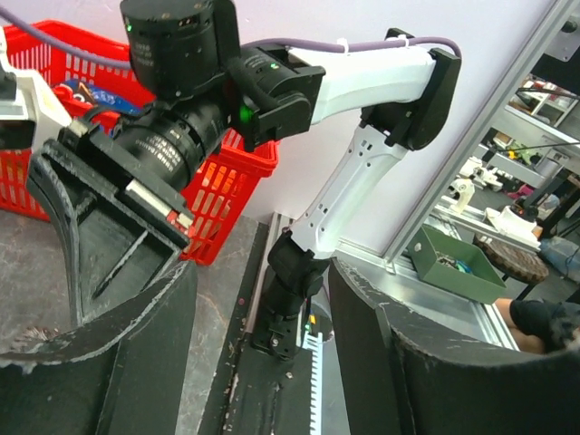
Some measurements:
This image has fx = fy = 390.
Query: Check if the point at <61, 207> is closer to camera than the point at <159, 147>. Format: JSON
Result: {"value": true}
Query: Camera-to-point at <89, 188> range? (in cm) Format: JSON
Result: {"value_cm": 21.9}
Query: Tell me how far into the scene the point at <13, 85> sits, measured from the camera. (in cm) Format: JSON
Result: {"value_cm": 21.6}
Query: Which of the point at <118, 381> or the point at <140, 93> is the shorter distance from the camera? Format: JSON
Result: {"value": "point at <118, 381>"}
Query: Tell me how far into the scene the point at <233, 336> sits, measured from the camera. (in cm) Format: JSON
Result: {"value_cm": 58.9}
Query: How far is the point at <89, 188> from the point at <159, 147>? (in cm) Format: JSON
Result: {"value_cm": 5.2}
